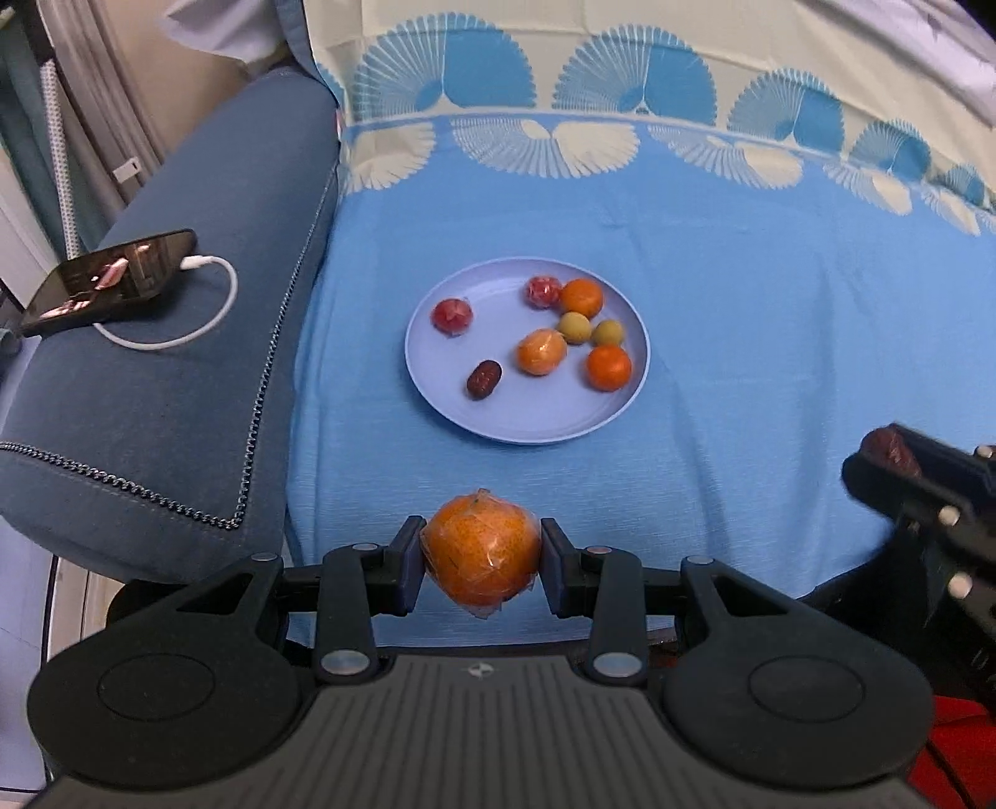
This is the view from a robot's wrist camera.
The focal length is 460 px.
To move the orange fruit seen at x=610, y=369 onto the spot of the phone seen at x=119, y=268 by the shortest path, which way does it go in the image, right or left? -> left
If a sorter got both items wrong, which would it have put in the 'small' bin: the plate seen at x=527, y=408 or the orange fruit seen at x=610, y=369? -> the plate
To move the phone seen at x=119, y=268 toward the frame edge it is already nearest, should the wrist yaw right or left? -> right
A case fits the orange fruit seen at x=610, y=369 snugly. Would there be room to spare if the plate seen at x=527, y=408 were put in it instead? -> no
